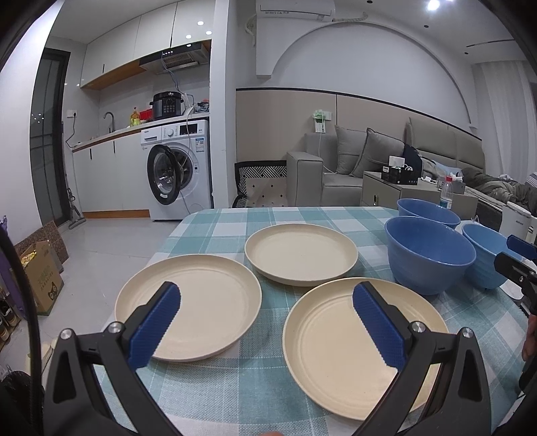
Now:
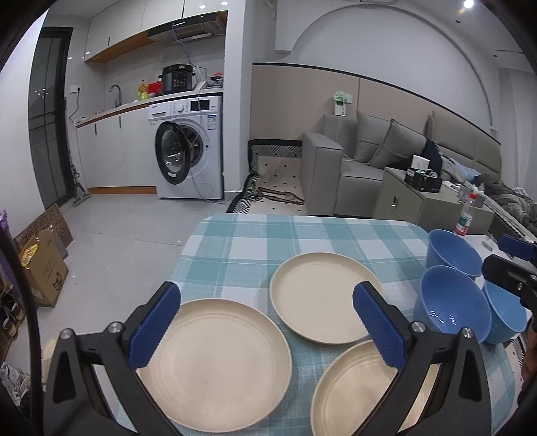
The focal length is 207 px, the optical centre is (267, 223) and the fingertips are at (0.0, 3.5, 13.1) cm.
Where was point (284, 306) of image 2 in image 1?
[259, 262]
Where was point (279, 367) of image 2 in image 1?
[251, 305]
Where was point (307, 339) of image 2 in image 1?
[281, 282]
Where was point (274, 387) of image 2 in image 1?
[245, 321]
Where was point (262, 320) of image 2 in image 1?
[236, 268]
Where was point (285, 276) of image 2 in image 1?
[261, 240]
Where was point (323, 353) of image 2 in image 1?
[297, 295]
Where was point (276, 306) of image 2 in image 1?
[251, 259]
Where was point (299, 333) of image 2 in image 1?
[273, 278]
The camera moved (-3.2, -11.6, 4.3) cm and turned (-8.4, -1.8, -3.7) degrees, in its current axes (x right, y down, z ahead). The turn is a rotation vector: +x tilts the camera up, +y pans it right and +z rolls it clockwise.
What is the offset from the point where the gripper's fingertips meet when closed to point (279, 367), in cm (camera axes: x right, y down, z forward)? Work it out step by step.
In image 1: (251, 305)
Lens distortion: too large to triangulate
Depth by eye ≈ 21.1 cm
Right of the camera ≈ 1.5 cm
Down from the camera ≈ 18.0 cm
From the fingertips = (right, down, depth) − fingertips = (1.5, 18.0, 21.1) − (0.0, 3.5, 13.1) = (1.5, 14.5, 8.0) cm
Is that point where the fingertips would close? no
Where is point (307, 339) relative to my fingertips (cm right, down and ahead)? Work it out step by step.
In image 1: (281, 282)
Lens distortion: too large to triangulate
Depth by eye ≈ 24.4 cm
Right of the camera ≈ 5.5 cm
Down from the camera ≈ 15.8 cm
From the fingertips = (right, down, depth) − fingertips = (5.5, 15.8, 24.4) − (0.0, 3.5, 13.1) = (5.5, 12.3, 11.3) cm
Is that point where the fingertips would close? no
